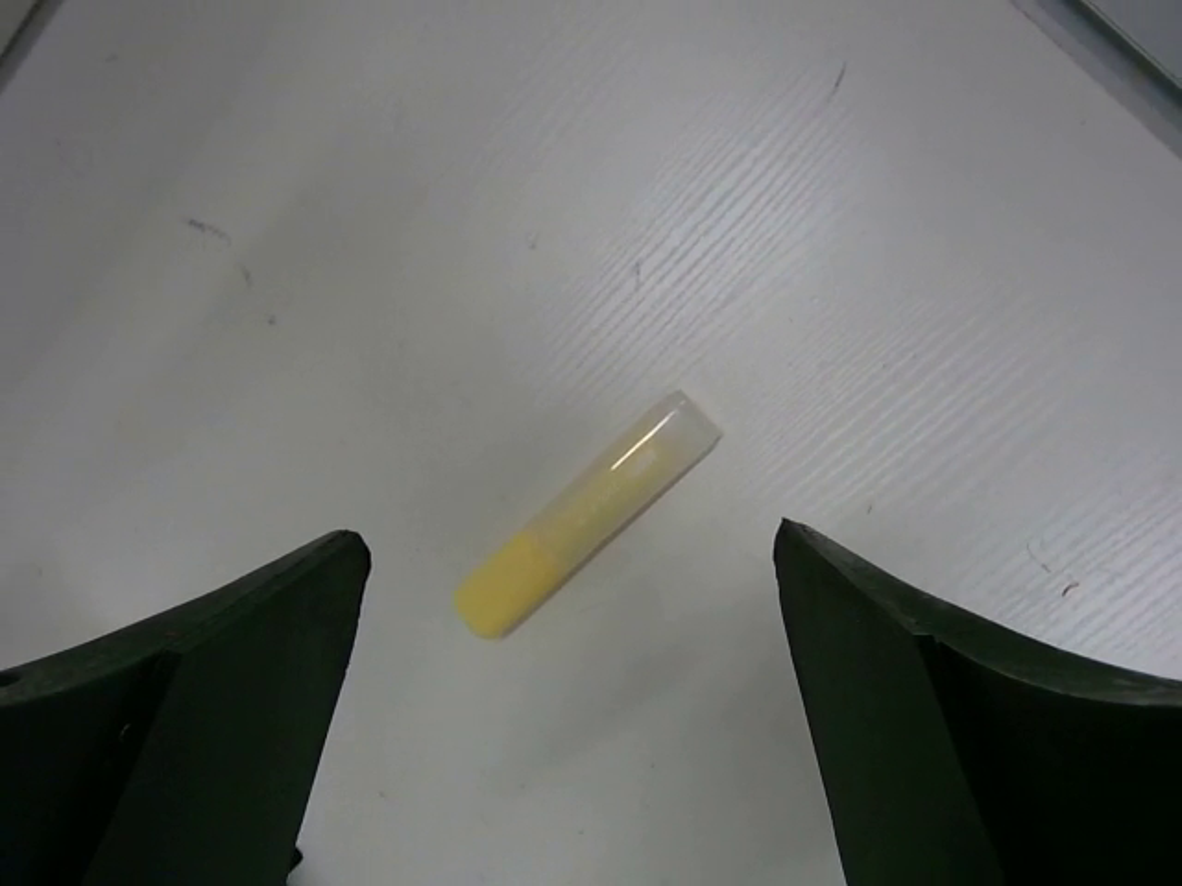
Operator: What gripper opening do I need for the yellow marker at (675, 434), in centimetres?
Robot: 2.4 centimetres.
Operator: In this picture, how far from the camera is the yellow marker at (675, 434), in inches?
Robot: 10.2 inches.
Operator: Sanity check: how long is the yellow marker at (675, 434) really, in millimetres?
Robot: 116 millimetres.
